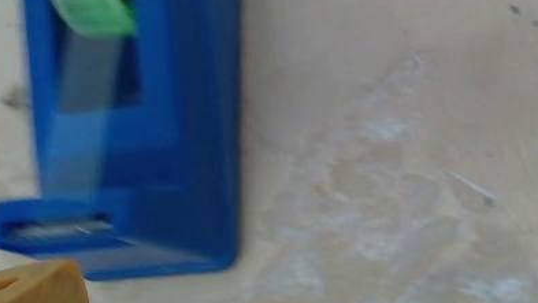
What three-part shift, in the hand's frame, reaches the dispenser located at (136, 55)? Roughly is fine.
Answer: left: 7 cm / up: 0 cm / forward: 9 cm
